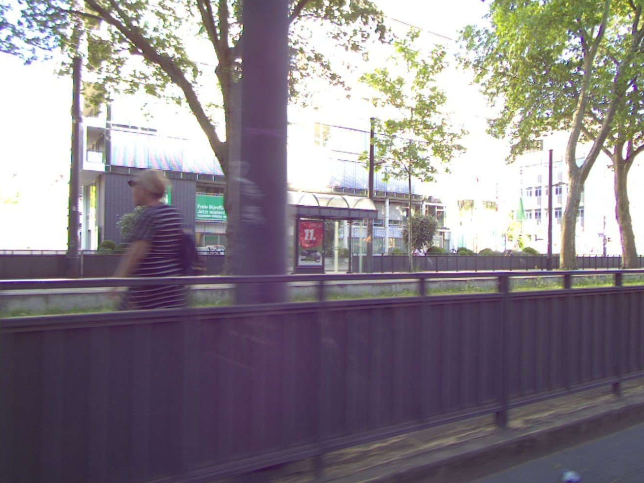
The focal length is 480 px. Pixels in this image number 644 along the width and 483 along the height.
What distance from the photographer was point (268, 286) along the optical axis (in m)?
2.44

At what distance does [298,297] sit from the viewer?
11.7 metres

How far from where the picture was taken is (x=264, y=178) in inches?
97.3

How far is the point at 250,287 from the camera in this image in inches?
95.7

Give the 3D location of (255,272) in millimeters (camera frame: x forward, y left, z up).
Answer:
(2239, 313, -139)

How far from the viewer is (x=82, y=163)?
113ft

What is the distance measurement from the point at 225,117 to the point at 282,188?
1.50 ft

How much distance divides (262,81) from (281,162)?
1.37 feet

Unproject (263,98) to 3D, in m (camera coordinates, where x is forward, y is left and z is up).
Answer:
(2.44, 0.30, 0.70)

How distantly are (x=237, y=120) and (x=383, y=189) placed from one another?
4996 centimetres

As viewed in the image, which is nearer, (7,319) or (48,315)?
(7,319)

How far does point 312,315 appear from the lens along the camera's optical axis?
959 centimetres

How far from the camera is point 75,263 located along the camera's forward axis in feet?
48.2

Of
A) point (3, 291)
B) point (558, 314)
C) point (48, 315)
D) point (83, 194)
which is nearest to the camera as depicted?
point (558, 314)

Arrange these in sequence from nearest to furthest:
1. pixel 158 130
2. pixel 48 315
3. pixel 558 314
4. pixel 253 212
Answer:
pixel 253 212 → pixel 558 314 → pixel 48 315 → pixel 158 130

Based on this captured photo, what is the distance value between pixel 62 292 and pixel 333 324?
20.4 ft

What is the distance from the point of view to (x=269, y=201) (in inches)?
97.1

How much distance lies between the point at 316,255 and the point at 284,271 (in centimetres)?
1768

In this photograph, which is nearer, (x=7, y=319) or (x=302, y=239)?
(x=7, y=319)

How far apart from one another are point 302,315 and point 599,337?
6.00 meters

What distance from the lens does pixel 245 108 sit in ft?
7.93

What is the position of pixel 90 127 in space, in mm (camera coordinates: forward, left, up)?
(36389, 17889, 8471)

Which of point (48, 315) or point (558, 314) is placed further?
point (48, 315)
